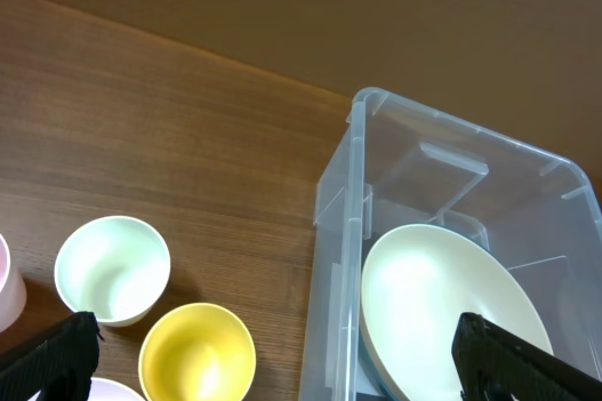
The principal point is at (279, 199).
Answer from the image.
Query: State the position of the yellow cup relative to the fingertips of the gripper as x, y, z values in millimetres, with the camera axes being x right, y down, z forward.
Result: (-68, 96, 220)
